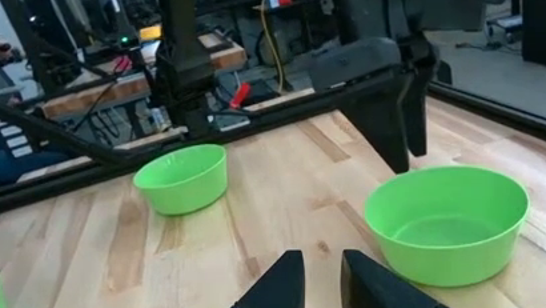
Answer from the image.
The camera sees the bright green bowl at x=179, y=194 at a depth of 496 mm.
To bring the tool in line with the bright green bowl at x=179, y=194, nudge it left.
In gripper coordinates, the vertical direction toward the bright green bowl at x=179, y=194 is down.
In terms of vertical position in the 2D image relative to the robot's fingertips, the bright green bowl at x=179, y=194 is further up.
